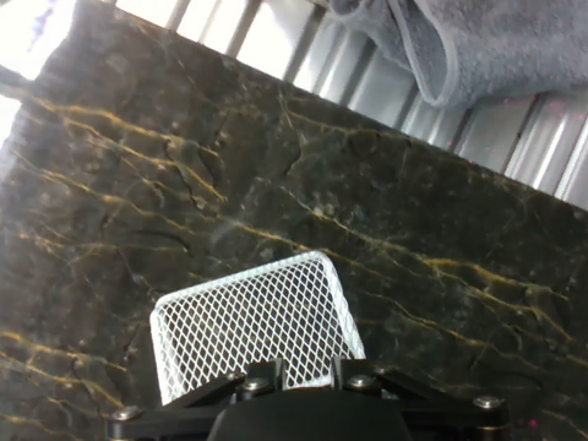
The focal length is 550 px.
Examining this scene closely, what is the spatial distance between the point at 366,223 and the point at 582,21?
0.19m

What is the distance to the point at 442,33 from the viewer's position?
304 millimetres

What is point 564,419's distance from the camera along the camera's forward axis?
1.237 feet

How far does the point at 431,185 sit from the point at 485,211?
0.135ft

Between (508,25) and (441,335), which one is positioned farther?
(441,335)

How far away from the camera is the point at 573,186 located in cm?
37.5

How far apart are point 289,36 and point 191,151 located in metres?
0.10

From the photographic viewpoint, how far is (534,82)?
1.084 ft

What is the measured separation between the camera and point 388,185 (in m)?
0.36

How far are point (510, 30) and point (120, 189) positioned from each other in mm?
259

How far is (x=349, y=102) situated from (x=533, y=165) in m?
0.13

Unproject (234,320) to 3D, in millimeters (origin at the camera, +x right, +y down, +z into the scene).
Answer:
(-38, 64, 355)

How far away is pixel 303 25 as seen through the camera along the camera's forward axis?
358 millimetres

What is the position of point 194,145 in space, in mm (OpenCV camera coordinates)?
(-63, -48, 353)

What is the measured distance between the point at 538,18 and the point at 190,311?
28.6 centimetres

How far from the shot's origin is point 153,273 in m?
0.35

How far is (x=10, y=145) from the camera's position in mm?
346

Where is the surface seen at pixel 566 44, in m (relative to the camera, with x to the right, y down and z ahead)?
(0.172, -0.111, 0.342)

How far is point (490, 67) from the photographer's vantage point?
0.31 meters

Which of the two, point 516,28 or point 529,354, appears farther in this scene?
point 529,354
